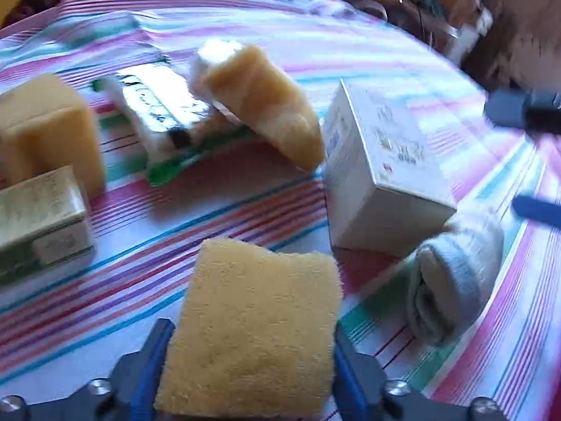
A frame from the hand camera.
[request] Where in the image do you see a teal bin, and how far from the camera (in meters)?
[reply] No teal bin in view, so I can't say.
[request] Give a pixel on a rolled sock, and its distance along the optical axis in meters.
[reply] <450, 273>, 0.11 meters
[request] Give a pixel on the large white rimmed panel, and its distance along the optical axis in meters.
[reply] I don't see any large white rimmed panel in this image.
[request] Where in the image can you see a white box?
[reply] <383, 169>
